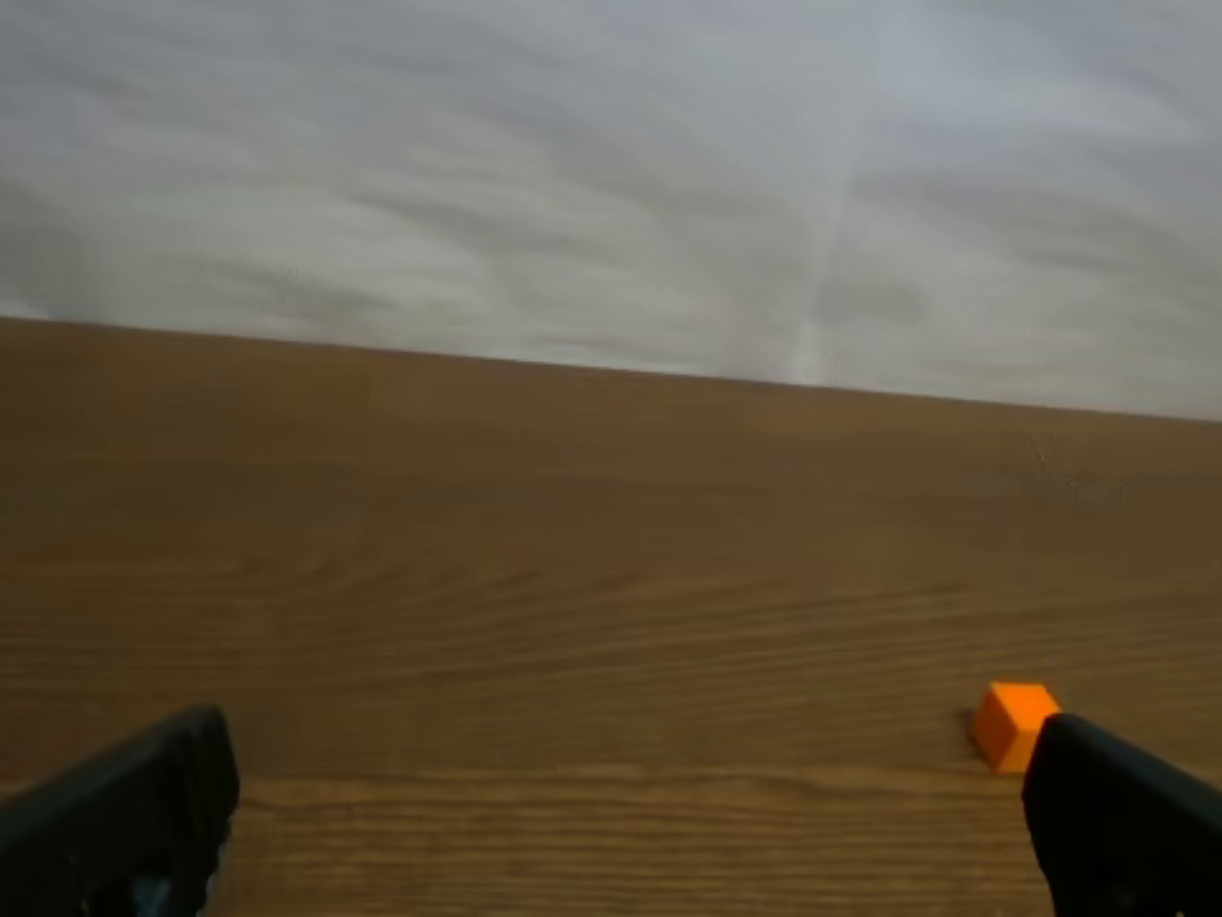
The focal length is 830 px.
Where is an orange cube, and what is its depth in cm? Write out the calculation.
Location: (1011, 724)
Opposite edges: (988, 761), (1031, 683)
Size in pixels = sqrt((1031 - 988)^2 + (761 - 683)^2) = 89 px
Real size: about 3.8 cm
Depth = focal length * real size / size in pixels = 830 * 3.8 / 89 = 35.4 cm
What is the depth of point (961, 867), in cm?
30.2
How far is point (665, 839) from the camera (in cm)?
29.5
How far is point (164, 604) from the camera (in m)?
0.357
